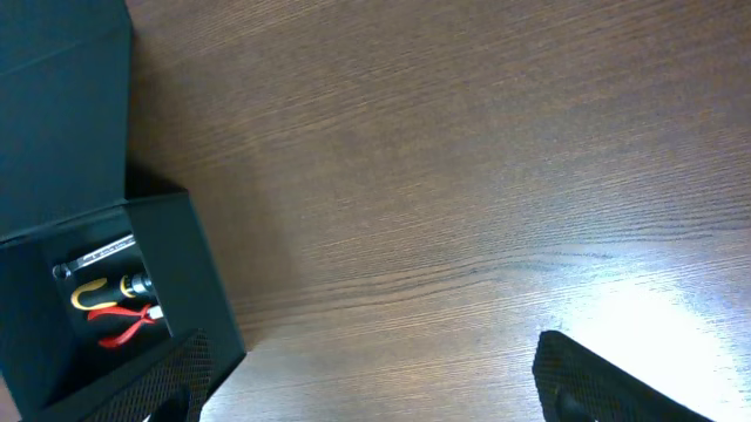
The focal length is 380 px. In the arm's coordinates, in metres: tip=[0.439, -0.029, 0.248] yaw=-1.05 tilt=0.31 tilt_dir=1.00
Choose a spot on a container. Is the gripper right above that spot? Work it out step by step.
Container: at (176, 270)
Spot straight below the gripper: (415, 204)
Error right in the image ≈ -0.210 m
Error up in the image ≈ -0.059 m
Image right, in the arm's axes = (cos(yaw), sin(yaw)) = (cos(-1.05), sin(-1.05)) = (0.498, -0.867)
Image up, in the arm's axes = (-sin(yaw), cos(yaw)) = (0.867, 0.498)
Move = error right · image right + error up · image up = -0.210 · (0.498, -0.867) + (-0.059) · (0.867, 0.498) = (-0.156, 0.153) m
Goal = tip + move = (0.439, -0.029) + (-0.156, 0.153) = (0.283, 0.124) m
Length of the move = √((-0.156)² + 0.153²) = 0.219 m
Lined up (within 0.02 m)? 0.219 ≥ 0.02, so no
